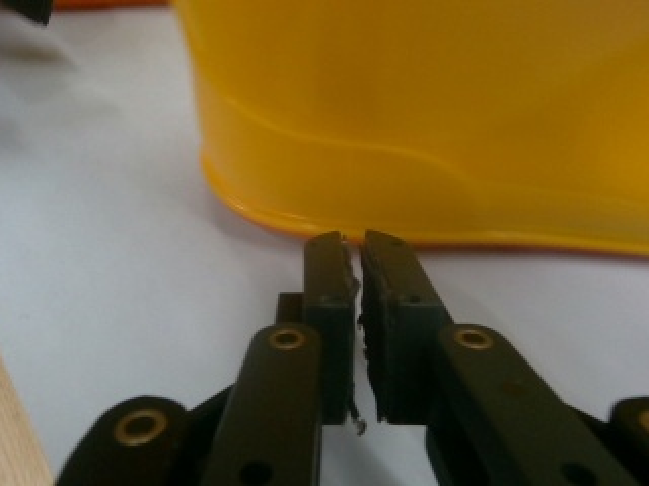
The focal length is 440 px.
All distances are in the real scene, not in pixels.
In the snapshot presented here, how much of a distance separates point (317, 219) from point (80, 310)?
7.8cm

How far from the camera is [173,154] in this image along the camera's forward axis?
0.165 m

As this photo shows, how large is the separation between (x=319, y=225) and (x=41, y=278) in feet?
0.300

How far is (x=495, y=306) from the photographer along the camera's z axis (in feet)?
0.352

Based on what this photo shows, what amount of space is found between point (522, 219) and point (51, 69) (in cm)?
20.8

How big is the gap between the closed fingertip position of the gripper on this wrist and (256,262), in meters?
0.031

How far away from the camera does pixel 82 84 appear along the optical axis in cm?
19.2

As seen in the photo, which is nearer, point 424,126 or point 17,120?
point 424,126

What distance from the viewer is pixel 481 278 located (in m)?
0.115

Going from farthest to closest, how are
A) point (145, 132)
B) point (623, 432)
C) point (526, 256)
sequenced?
point (145, 132), point (526, 256), point (623, 432)

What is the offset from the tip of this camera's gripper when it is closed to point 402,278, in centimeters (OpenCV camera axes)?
(0.8, 0.0, -3.2)

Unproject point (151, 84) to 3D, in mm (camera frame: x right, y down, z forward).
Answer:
(-76, -69, 190)

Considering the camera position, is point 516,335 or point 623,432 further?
point 516,335

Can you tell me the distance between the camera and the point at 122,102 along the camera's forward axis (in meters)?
0.184

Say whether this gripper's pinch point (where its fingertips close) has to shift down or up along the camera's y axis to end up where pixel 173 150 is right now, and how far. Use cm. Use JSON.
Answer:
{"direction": "up", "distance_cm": 4.2}

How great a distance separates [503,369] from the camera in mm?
62

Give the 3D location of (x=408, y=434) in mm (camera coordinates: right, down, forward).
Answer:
(21, 48, 110)

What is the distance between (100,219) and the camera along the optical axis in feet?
0.493

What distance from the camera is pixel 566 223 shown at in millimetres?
116

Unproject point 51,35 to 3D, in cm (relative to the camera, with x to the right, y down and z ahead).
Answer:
(-13.5, -10.3, 21.4)

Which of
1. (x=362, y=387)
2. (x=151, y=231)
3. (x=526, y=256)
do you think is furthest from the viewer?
(x=151, y=231)

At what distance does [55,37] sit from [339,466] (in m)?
0.233

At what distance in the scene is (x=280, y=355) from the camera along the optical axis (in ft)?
0.212

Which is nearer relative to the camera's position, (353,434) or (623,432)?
(623,432)

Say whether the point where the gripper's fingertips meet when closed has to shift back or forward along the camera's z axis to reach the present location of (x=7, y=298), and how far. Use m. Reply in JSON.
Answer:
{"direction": "forward", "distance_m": 0.023}

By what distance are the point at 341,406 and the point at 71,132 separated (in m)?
0.162
